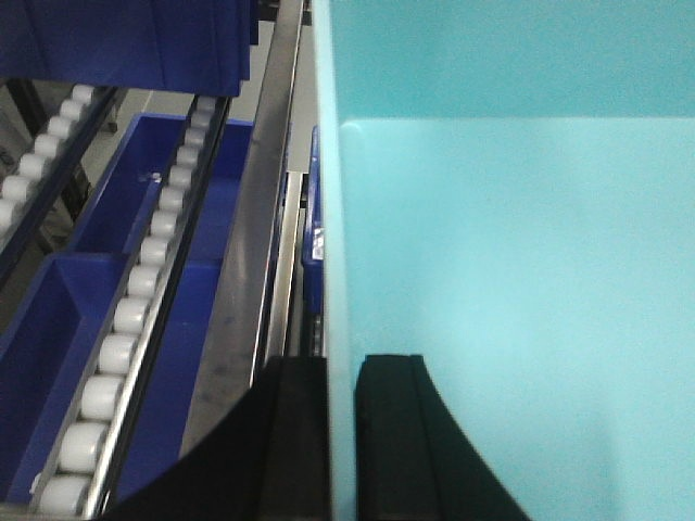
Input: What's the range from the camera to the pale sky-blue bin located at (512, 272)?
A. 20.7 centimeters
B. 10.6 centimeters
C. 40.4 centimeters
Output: A
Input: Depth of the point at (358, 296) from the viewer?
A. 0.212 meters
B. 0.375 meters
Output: A
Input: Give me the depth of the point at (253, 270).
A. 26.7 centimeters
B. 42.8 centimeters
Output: B
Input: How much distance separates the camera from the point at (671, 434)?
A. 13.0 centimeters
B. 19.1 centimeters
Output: B
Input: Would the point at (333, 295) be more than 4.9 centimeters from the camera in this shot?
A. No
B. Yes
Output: B
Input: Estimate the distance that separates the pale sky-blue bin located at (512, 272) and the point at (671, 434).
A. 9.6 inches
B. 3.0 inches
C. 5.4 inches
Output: B
